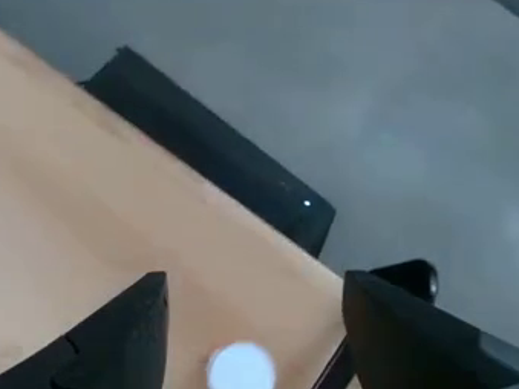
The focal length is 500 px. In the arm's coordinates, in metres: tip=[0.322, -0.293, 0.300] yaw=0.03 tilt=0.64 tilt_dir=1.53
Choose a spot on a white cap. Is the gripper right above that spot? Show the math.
White cap: at (242, 365)
Spot straight below the gripper: (220, 322)
Error right in the image ~ 0.005 m
Error up in the image ~ -0.019 m
Image right, in the arm's axes = (cos(yaw), sin(yaw)) = (cos(0.03), sin(0.03)) = (1.000, 0.030)
Image up, in the arm's axes = (-sin(yaw), cos(yaw)) = (-0.030, 1.000)
Move = error right * image right + error up * image up = 0.005 * (1.000, 0.030) + (-0.019) * (-0.030, 1.000) = (0.006, -0.019) m
New position = tip + move = (0.322, -0.293) + (0.006, -0.019) = (0.328, -0.312) m
Length of the move = sqrt(0.006**2 + (-0.019)**2) = 0.01992 m
Lined up (within 0.02 m)? 0.01992 < 0.02, so yes
